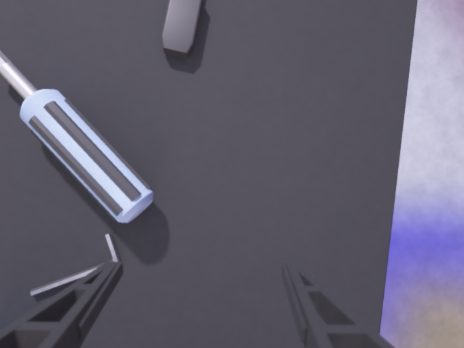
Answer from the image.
Question: Determine whether the hex key is within 11 centimetres of the end-effector fingertips. (Y/N)
Answer: Y

Question: How far must the arm move sideways so the gripper is aligned with the screwdriver (cm)?
Answer: 6.0 left

Question: Point x=117, y=293 — left of the gripper or not? (Y/N)
Answer: Y

Question: Is point x=80, y=26 on the left or right of the gripper as seen in the photo?
Answer: left

Question: State the up/down offset of the screwdriver from the gripper's pointing line in the gripper's frame. (Unit: cm)
Answer: 4.1 up

Question: How far do I shift left or right to line up with point x=79, y=172 (cm)?
Answer: 6.0 left

Question: wrist cam: point x=79, y=172 above or below the jaws' center line, how far
(Unit: cm)
Answer: 2.9 up

